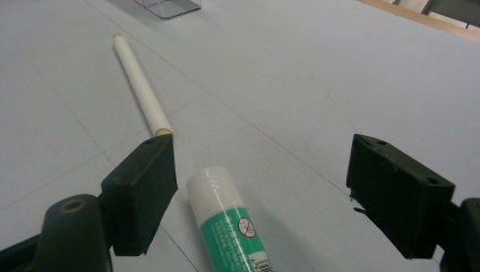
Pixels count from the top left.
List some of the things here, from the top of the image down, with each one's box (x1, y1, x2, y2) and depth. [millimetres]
1. white wooden stick: [113, 34, 173, 136], 166 mm
2. green white glue stick: [187, 167, 273, 272], 107 mm

